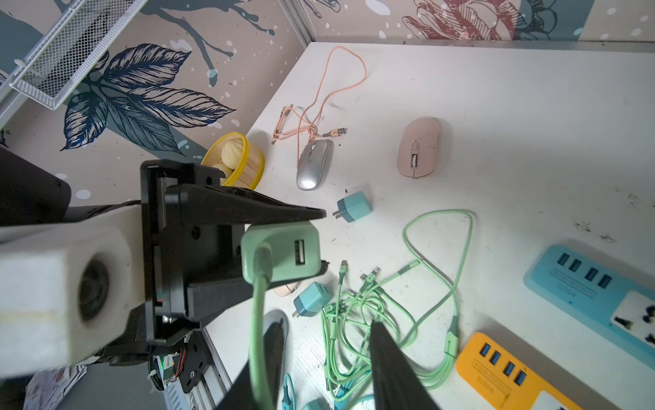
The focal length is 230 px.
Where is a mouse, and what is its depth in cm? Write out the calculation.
Pixel: (417, 151)
Opposite edges: (415, 178), (421, 118)
Size in the image = sqrt((421 - 415)^2 + (178 - 118)^2) = 60 px
Physical size ≈ 9.8 cm
Depth = focal length * physical size / size in the image = 230 * 9.8 / 60 = 37.6 cm
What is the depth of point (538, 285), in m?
0.238
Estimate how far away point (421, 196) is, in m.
0.363
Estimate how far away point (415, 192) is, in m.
0.370
